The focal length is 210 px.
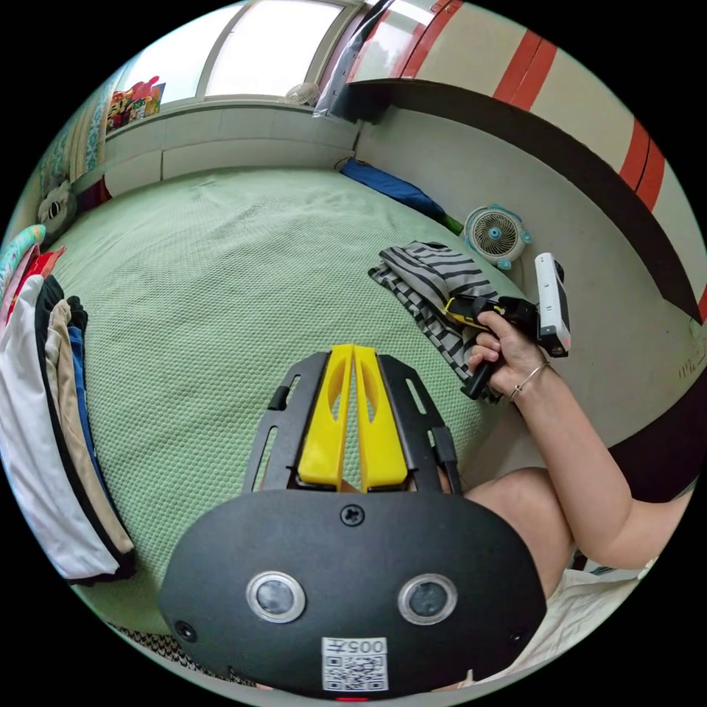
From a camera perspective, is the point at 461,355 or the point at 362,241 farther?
the point at 362,241

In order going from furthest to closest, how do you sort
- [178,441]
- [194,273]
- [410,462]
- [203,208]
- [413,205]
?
[413,205]
[203,208]
[194,273]
[178,441]
[410,462]

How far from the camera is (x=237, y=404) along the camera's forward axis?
0.695 feet

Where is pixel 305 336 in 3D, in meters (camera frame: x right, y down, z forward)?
(-0.071, -0.032, 0.283)

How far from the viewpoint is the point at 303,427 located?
0.249 feet

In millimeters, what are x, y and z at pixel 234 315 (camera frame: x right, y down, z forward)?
(-180, -65, 270)

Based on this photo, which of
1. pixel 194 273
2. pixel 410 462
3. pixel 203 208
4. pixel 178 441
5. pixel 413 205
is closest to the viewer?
pixel 410 462

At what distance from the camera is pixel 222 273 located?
0.30 meters

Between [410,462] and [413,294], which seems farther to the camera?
[413,294]

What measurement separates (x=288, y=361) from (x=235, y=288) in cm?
17.0

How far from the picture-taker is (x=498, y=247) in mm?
703

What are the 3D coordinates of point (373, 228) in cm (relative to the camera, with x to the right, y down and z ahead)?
(5.3, -39.9, 55.6)

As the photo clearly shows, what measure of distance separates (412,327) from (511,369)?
6.55 inches

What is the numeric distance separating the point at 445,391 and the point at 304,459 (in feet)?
0.90

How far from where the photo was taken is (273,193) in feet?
1.87

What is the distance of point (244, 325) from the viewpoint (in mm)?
265

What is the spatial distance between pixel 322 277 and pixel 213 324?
202 mm

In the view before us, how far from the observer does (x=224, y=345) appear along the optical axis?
0.792 ft

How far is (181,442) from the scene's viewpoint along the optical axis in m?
0.17

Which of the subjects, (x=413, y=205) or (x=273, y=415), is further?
(x=413, y=205)

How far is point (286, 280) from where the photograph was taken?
0.33 m

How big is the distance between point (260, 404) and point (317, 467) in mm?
184
